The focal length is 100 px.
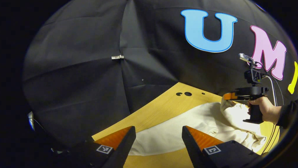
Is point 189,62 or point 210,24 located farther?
point 189,62

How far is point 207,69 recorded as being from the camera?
52.6cm

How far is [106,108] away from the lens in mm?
716

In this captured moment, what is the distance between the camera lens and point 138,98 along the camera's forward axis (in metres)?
0.84

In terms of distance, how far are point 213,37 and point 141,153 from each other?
715 millimetres

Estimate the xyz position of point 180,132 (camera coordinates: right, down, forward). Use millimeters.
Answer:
(126, 228, 322)

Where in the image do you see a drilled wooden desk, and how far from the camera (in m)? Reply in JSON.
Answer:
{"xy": [160, 107], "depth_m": 0.484}

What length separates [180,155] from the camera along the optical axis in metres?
0.22

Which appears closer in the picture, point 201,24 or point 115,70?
point 201,24

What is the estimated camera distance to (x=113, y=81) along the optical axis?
0.70m

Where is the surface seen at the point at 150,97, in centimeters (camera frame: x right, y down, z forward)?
(0.8, 14.1, 84.8)

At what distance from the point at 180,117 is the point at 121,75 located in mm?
562

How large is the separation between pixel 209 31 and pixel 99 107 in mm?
978

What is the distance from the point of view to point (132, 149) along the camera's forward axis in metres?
0.25

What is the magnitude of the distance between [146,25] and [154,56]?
0.31 metres

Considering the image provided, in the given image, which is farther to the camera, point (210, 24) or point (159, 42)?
point (159, 42)

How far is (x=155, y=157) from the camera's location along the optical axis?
22.6 centimetres

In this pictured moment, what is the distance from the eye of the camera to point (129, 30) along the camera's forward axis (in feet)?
2.07
